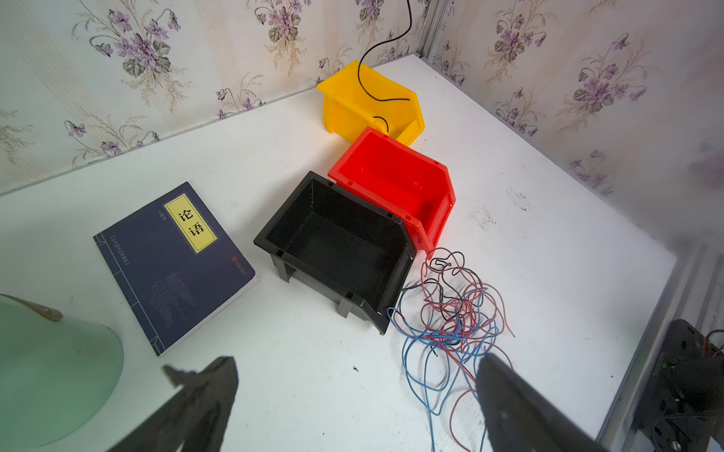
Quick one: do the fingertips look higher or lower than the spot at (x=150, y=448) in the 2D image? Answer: higher
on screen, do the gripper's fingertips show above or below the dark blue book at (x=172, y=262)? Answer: below
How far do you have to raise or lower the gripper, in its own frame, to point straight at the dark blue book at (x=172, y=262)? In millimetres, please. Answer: 101 millimeters down
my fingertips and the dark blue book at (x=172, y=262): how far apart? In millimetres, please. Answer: 330 millimeters
